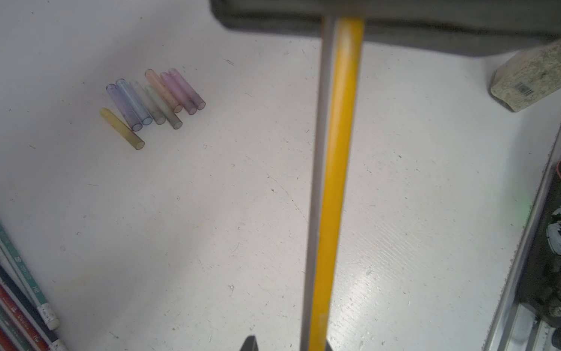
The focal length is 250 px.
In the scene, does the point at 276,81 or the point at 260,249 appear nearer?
the point at 260,249

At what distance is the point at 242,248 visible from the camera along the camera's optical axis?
0.233 m

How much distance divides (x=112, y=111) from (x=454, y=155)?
38.1 centimetres

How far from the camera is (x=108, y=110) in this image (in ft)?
0.817

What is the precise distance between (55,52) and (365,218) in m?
0.351

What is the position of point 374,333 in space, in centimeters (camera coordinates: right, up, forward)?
(9.0, -14.3, 23.2)

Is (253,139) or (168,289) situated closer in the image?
(168,289)

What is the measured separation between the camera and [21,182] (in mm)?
215

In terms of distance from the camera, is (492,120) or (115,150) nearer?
(115,150)

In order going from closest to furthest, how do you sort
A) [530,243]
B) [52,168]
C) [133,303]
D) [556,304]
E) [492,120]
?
[133,303], [52,168], [556,304], [530,243], [492,120]

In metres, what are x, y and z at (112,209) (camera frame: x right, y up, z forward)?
(-0.152, -0.030, 0.222)

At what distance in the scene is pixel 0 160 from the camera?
217 millimetres

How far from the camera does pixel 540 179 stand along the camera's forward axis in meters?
0.330

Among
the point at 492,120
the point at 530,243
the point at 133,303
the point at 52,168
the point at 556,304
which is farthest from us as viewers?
the point at 492,120

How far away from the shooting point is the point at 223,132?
26.5 centimetres

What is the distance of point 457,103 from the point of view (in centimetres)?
33.9

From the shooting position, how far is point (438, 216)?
28.4 cm

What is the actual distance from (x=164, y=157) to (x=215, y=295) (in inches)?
5.22

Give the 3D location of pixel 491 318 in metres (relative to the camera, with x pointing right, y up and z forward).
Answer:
(0.225, -0.144, 0.260)

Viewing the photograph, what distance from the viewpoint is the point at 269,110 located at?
283 mm

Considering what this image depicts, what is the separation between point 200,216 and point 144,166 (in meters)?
0.070

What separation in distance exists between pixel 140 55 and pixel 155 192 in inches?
5.55

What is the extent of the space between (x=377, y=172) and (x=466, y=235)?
0.121 metres
